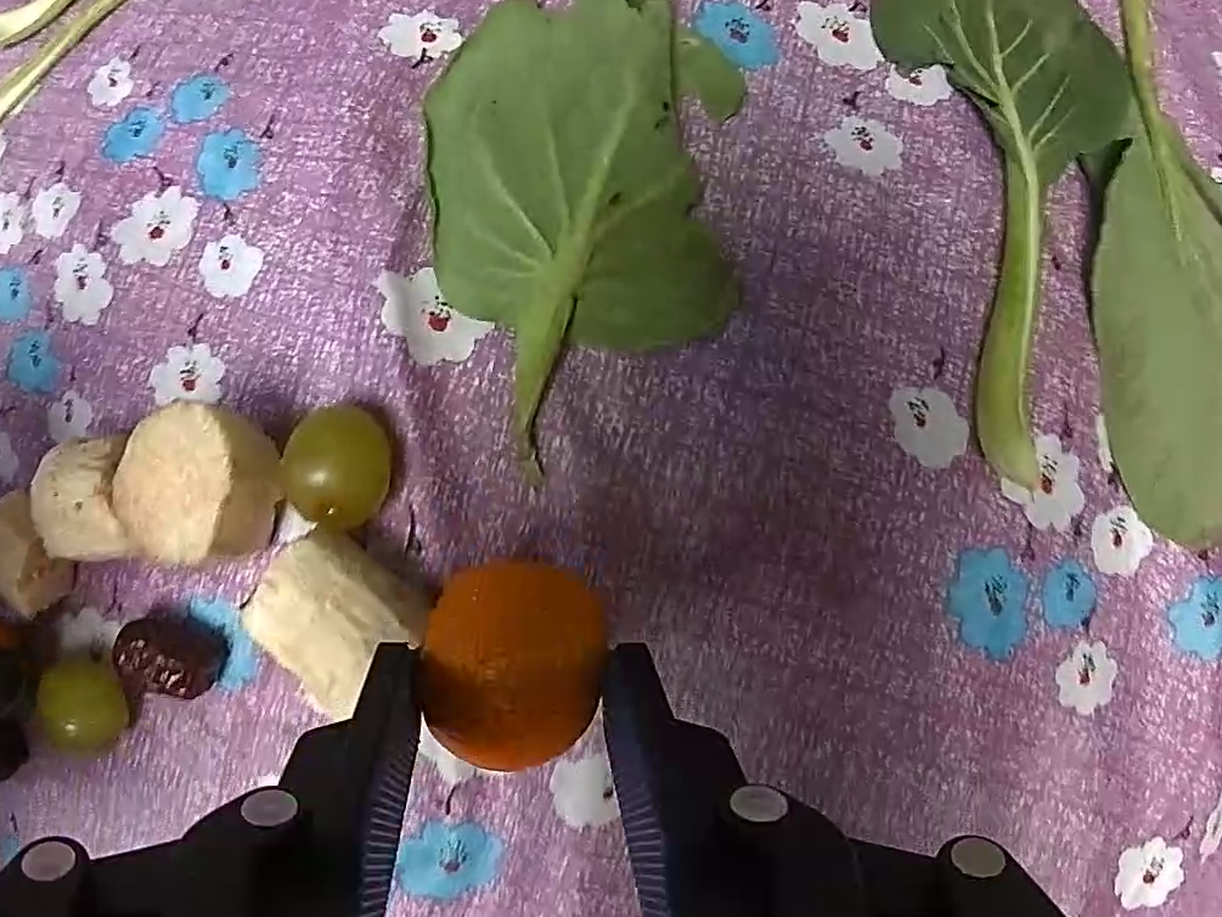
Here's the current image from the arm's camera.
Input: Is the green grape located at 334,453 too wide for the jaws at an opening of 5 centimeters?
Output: no
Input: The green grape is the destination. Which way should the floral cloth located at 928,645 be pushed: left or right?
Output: left
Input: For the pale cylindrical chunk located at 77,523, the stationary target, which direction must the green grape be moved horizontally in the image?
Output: left
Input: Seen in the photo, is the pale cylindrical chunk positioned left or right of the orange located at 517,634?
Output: left
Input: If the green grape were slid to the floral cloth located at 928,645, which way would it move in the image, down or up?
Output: down
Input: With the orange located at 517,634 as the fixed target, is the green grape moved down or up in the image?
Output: down
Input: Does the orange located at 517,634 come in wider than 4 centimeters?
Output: no
